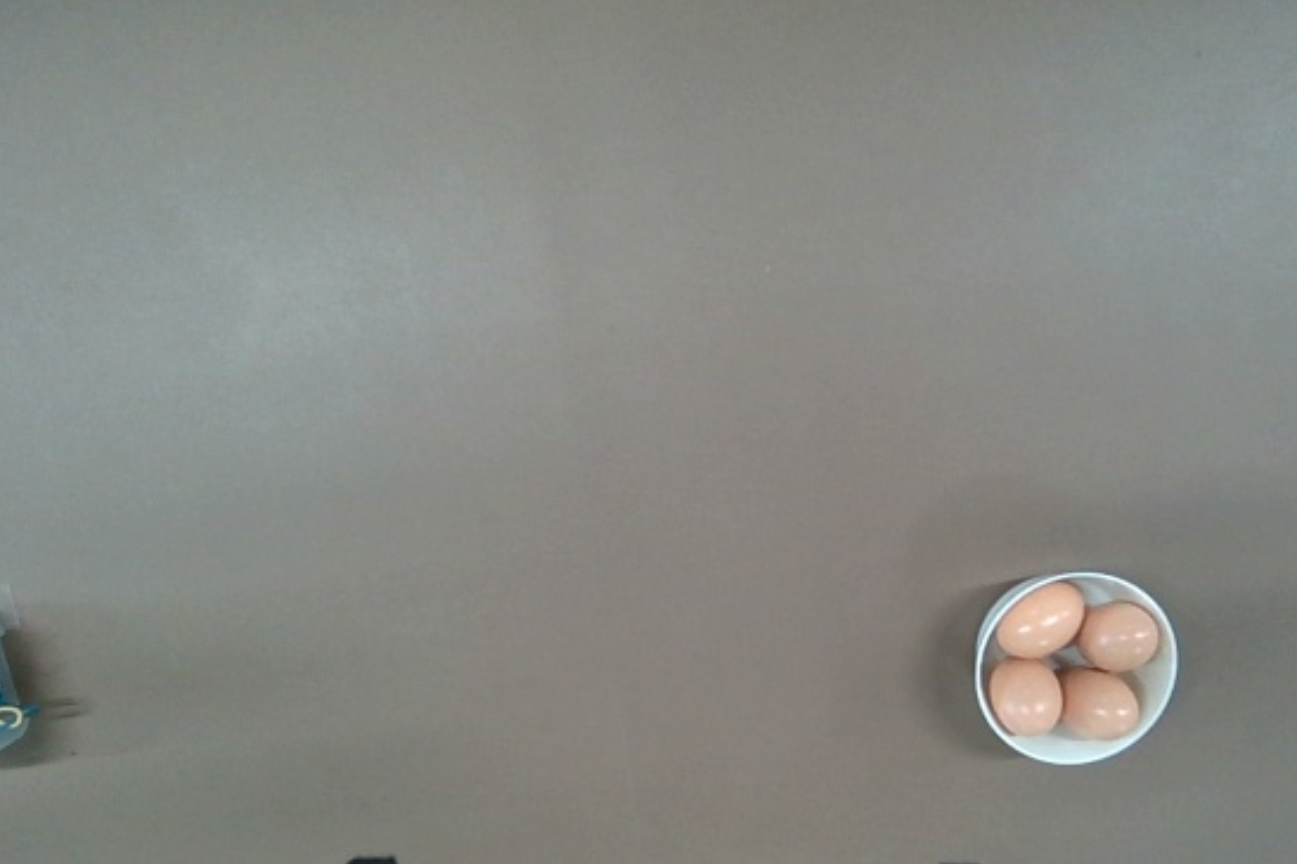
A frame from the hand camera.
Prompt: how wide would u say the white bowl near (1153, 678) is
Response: About 11.6 cm

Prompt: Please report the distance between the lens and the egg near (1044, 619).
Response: About 53.0 cm

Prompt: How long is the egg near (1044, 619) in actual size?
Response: About 5.3 cm

